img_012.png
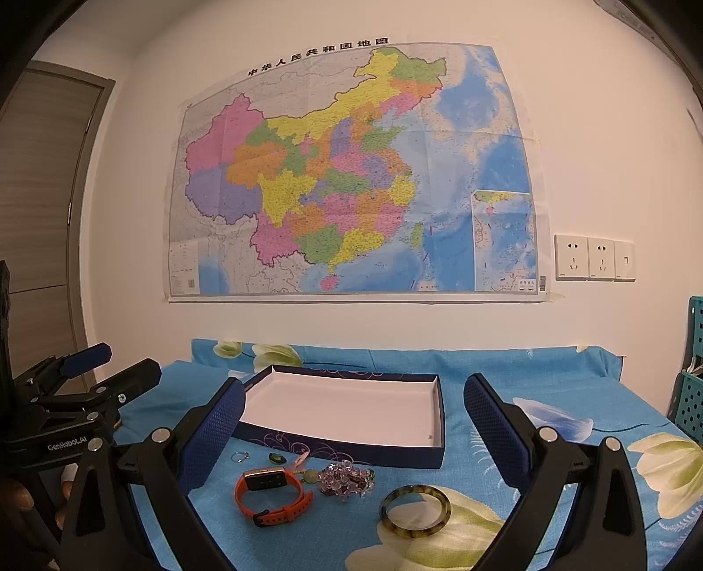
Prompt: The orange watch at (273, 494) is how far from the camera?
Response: 0.205 metres

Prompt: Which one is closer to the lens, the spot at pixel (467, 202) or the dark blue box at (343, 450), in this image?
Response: the dark blue box at (343, 450)

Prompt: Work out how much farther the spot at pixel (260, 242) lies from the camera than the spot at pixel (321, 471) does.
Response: 0.308 metres

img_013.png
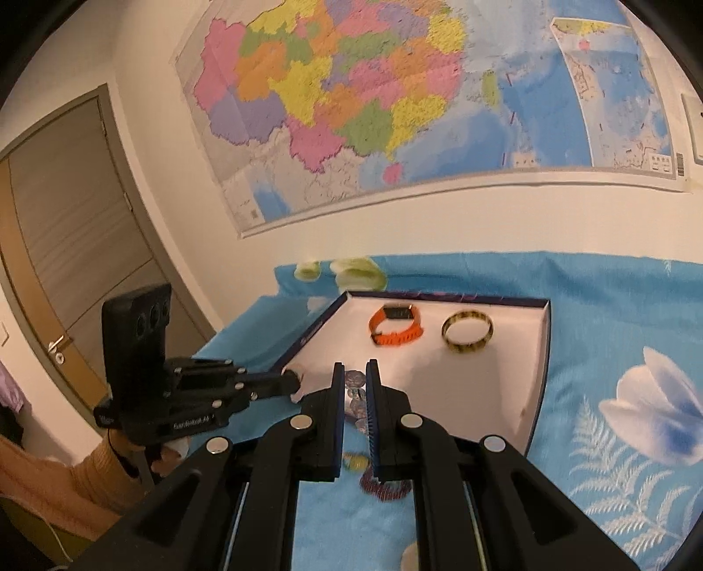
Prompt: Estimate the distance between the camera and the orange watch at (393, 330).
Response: 0.344 metres

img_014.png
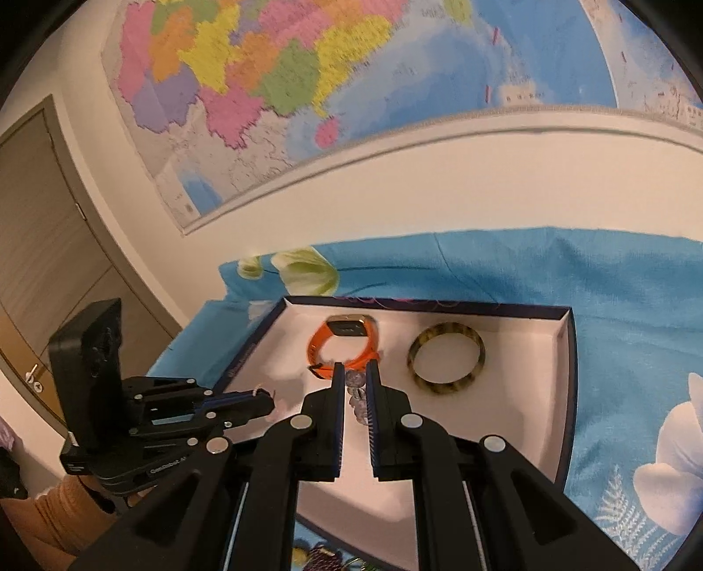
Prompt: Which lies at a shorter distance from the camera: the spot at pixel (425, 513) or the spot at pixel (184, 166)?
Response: the spot at pixel (425, 513)

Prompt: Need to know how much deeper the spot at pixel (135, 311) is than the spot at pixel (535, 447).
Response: 0.860 metres

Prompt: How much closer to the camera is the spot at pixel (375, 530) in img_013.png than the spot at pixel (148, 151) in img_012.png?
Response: 0.474 metres

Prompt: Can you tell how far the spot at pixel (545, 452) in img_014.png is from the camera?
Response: 0.114 metres

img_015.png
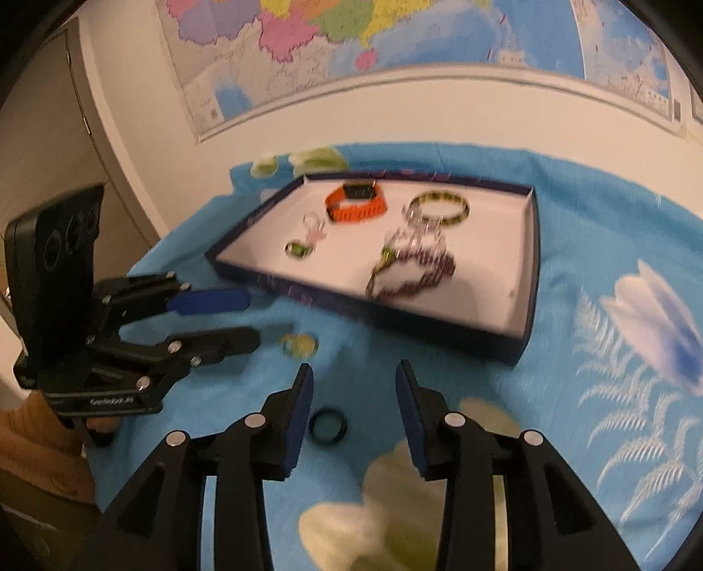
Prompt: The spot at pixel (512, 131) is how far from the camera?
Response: 0.234 metres

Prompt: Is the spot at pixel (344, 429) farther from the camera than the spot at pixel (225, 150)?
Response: no

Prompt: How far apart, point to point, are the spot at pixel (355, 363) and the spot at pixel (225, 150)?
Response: 0.603 metres

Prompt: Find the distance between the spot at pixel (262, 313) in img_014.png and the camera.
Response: 0.375 metres

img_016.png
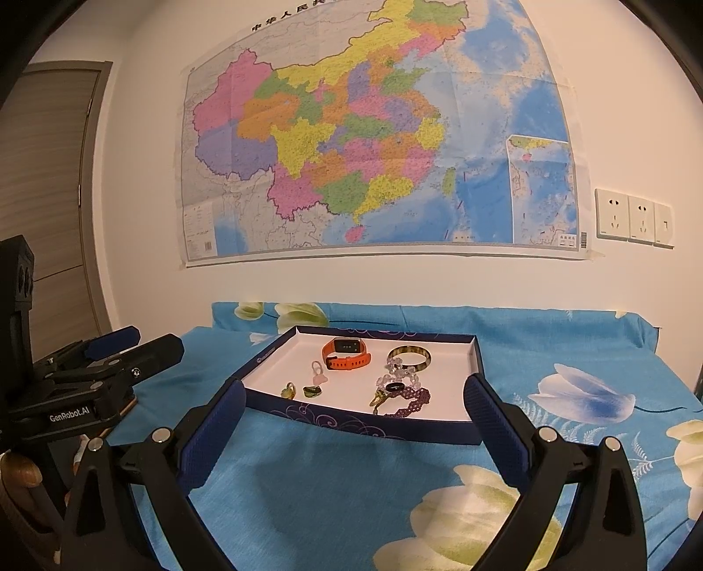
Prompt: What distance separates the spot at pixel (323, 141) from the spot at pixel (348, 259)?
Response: 0.232 metres

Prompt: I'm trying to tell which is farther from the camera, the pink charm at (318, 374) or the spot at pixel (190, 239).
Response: the spot at pixel (190, 239)

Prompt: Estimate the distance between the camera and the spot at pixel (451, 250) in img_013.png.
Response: 0.376 metres

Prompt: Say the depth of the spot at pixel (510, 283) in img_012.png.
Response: 0.441 metres

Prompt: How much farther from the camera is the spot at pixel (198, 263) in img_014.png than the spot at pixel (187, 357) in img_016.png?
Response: 0.210 metres

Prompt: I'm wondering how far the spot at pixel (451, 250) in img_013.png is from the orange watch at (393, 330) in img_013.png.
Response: 0.151 metres

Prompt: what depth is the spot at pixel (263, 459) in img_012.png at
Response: 0.260 metres

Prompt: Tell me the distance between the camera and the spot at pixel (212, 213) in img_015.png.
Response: 0.433 metres

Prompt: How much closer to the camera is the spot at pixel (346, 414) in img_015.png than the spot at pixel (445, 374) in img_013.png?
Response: 0.114 metres

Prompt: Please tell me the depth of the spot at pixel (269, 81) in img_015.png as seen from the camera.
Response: 0.326 metres

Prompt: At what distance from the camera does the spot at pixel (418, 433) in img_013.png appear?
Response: 0.073 metres

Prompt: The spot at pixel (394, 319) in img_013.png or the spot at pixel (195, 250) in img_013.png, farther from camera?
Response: the spot at pixel (195, 250) in img_013.png

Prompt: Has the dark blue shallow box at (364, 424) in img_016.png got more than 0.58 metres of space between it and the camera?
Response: no

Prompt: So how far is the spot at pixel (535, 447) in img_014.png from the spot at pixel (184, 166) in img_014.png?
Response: 0.590 metres

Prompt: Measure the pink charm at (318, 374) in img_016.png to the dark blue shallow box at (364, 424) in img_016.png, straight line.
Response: 0.136 metres

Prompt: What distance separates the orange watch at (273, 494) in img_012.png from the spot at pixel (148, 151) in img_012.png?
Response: 1.051 metres

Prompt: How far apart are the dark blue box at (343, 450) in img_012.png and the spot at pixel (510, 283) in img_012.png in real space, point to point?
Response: 0.404 metres

